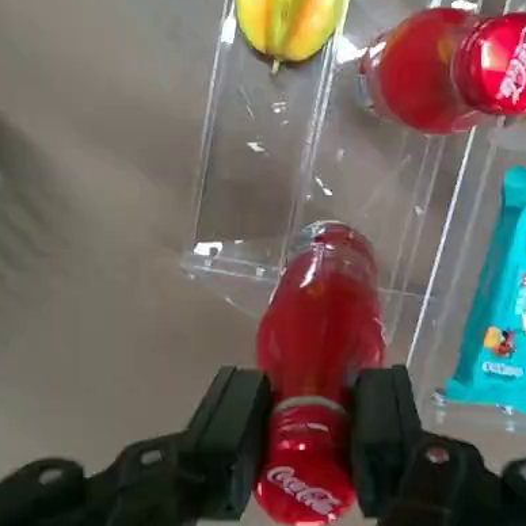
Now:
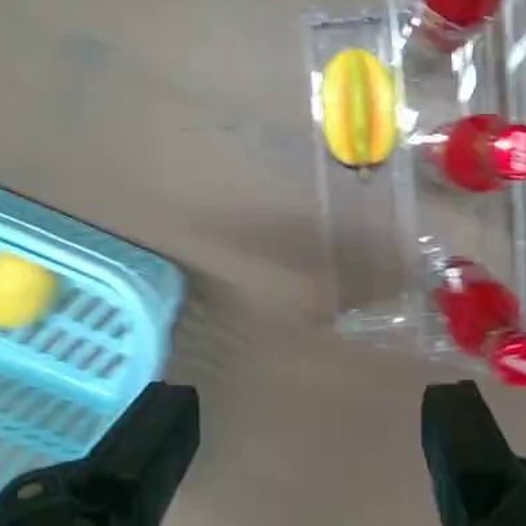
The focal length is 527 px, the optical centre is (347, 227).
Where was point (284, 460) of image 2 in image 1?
[69, 402]
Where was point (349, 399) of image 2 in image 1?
[174, 350]
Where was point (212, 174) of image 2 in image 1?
[66, 0]
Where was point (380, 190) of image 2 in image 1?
[292, 104]
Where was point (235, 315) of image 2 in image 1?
[49, 203]
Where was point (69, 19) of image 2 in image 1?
out of view
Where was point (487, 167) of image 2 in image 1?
[451, 81]
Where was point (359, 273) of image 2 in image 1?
[233, 199]
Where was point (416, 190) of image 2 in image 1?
[337, 118]
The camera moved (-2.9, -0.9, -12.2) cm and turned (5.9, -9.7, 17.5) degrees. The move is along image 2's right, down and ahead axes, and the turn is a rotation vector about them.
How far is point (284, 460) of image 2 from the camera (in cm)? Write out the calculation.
Same point in image 1: (69, 402)
Lens distortion: small
Corrected for the turn = (69, 402) rotated by (-5.9, 9.7, -17.5) degrees = (234, 513)
Parallax in y = 513 - 460 = 53 px
Pixels from centre = 513 - 227 = 286 px
Depth = (focal length * move down - pixels from centre * move ahead) / parallax = (527 * (-0.9) - 286 * (-12.2)) / 53 = (-474.3 - (-3489.2)) / 53 = 3014.9 / 53 = 56.9 cm
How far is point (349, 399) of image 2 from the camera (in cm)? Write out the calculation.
Same point in image 1: (174, 350)
Lens distortion: small
Corrected for the turn = (174, 350) rotated by (-5.9, 9.7, -17.5) degrees = (316, 436)
Parallax in y = 436 - 399 = 37 px
Pixels from centre = 436 - 227 = 209 px
Depth = (focal length * move down - pixels from centre * move ahead) / parallax = (527 * (-0.9) - 209 * (-12.2)) / 37 = (-474.3 - (-2549.8)) / 37 = 2075.5 / 37 = 56.1 cm
